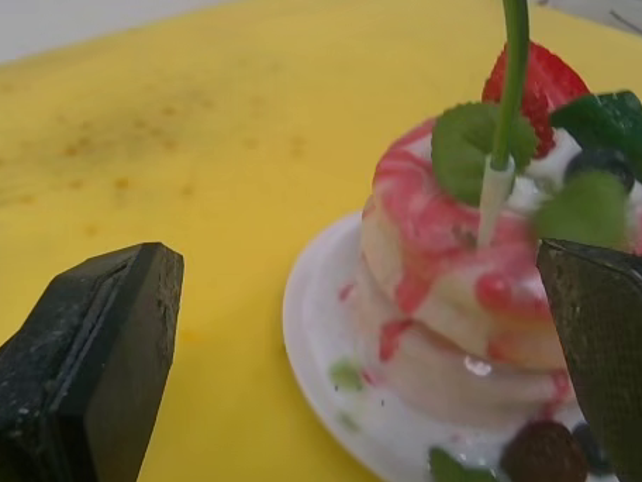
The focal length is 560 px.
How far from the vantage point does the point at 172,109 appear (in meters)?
0.303

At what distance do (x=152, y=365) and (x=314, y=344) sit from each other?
0.097 m

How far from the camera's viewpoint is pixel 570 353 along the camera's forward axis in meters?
0.092

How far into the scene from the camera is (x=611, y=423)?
79mm

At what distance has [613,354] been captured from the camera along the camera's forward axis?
79 mm

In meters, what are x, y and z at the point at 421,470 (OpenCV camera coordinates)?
(0.027, 0.061, 0.149)

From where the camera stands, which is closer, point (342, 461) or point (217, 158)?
point (342, 461)

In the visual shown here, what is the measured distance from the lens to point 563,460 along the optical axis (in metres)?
0.140

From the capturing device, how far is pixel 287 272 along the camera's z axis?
215 millimetres

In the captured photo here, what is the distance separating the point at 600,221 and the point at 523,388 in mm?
48

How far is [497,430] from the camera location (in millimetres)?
152

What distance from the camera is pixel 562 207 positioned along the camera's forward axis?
125mm

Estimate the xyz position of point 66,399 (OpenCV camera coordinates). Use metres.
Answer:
(-0.027, 0.017, 0.058)

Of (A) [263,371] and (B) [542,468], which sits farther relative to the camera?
(A) [263,371]

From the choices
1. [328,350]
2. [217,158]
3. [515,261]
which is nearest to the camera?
[515,261]

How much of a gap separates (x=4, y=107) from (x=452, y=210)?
268 millimetres

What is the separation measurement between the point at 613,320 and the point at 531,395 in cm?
7.2

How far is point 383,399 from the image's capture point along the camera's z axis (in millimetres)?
162

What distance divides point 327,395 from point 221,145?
0.157 meters

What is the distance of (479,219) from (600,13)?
16.99 inches

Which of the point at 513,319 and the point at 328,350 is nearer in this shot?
the point at 513,319

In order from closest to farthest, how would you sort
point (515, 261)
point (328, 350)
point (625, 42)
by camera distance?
point (515, 261) < point (328, 350) < point (625, 42)

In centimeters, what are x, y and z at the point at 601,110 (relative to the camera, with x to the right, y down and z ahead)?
(6.8, -3.1, 13.4)
